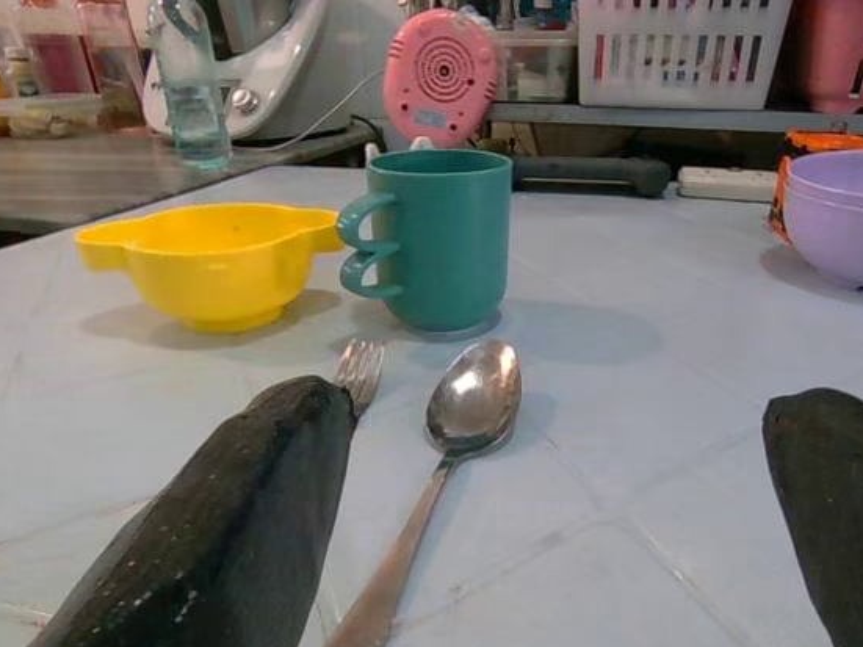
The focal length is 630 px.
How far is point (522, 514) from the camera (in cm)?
22.5
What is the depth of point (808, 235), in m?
0.436
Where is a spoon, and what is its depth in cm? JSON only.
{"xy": [473, 406], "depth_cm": 25.4}
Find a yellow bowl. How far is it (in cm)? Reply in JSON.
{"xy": [220, 267], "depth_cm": 32.6}
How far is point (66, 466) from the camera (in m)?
0.250
